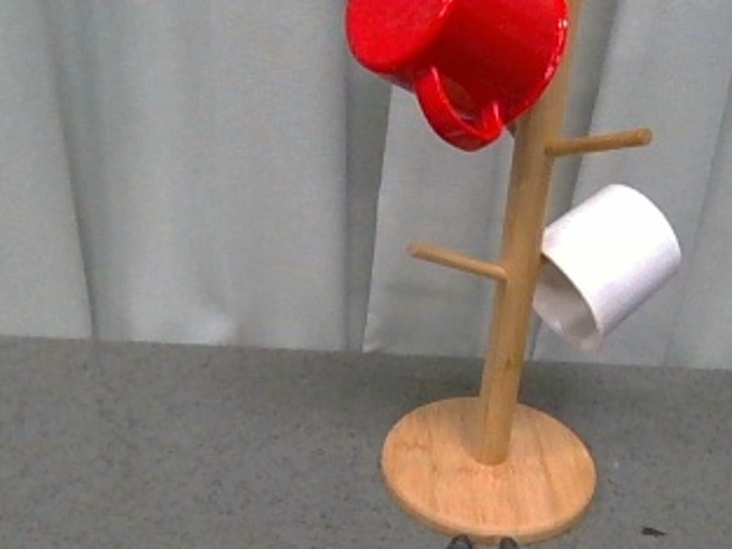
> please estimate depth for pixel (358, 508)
I'd estimate 52.9 centimeters.
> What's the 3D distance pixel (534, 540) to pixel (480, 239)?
Estimated: 21.6 centimeters.
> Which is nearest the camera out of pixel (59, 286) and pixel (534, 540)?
The nearer one is pixel (534, 540).
